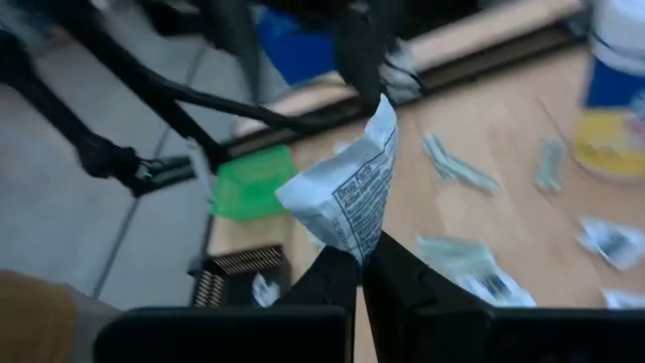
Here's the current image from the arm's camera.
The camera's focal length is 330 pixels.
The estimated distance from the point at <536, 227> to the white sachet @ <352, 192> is 40 centimeters.
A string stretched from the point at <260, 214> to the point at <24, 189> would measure 392 centimeters.
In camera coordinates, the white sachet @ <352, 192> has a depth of 9 centimeters.
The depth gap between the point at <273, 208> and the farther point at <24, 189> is 268 centimeters.
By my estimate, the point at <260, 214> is 59 centimeters from the camera.
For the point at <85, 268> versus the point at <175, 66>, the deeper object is the point at <175, 66>.
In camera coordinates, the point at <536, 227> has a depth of 39 centimeters.
